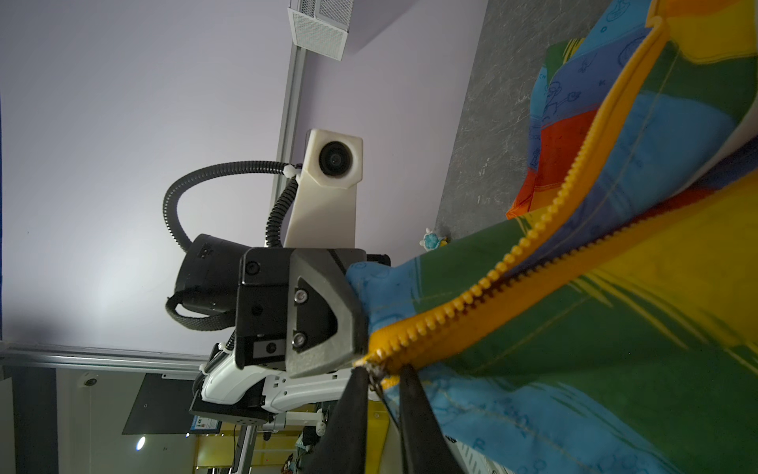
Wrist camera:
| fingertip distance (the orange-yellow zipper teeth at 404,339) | 0.019 meters |
